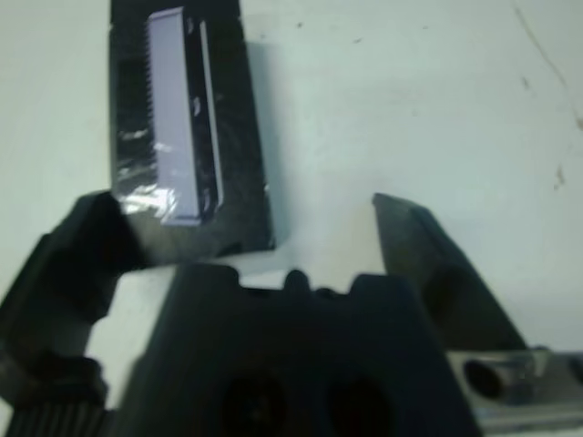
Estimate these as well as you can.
(1) The spot at pixel [89, 25] nearer to the lens than the spot at pixel [467, 141]? Answer yes or no.
Solution: no
(2) How far into the scene is the spot at pixel [192, 156], counting from the camera (centimetres)? Number only.
Solution: 11.0
(3) Distance from camera: which is greater, the spot at pixel [353, 34] or the spot at pixel [122, 362]?
Solution: spot at pixel [353, 34]
(4) Give me the range from the camera to the spot at pixel [504, 272]. Report lengths in centimetres. Number only.
Solution: 12.3
(5) How much distance lies between the spot at pixel [120, 56] and the spot at pixel [89, 25], point to point (centimetres)? Number only.
Solution: 7.0
